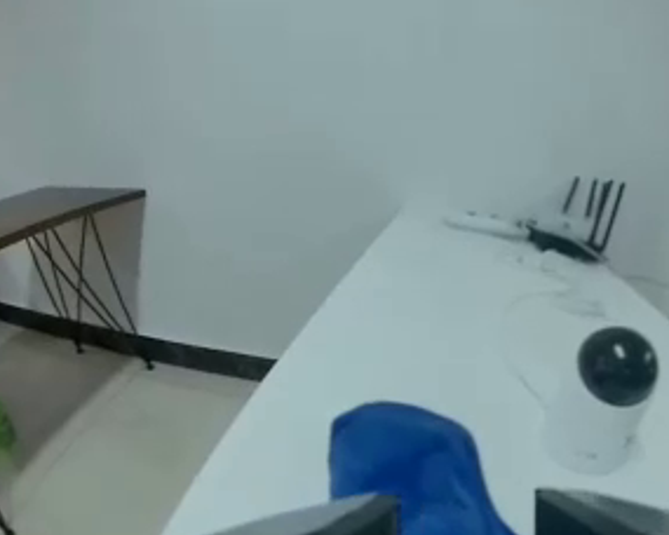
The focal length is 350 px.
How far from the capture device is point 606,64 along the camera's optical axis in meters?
0.78

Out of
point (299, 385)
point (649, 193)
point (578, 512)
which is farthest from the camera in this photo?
point (649, 193)

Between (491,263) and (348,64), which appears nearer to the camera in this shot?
(491,263)

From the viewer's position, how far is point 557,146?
89.9 cm

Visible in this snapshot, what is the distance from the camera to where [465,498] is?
143 mm

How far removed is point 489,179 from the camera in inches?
39.01

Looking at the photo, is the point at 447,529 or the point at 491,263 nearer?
the point at 447,529

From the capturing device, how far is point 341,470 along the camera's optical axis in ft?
0.59

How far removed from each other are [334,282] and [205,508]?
1.02 metres

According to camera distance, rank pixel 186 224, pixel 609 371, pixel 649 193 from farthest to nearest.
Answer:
pixel 186 224 > pixel 649 193 > pixel 609 371

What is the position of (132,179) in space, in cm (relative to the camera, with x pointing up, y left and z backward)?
(31.9, 72.6, -127.7)

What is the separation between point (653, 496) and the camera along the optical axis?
0.514ft

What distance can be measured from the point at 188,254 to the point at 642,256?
1587 mm

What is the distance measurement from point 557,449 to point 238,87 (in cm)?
121.0

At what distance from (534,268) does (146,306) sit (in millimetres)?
1413

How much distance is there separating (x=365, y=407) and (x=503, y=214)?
976 mm

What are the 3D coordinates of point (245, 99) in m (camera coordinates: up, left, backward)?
(0.508, 0.287, -1.093)

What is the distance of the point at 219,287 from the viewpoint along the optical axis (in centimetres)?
132.5

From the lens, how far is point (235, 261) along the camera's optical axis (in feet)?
4.19

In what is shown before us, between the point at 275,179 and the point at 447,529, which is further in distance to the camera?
the point at 275,179

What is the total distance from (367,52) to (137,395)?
1.41 meters

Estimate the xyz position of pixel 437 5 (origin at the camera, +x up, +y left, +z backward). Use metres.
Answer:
(0.745, -0.235, -0.872)

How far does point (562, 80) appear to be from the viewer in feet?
2.75
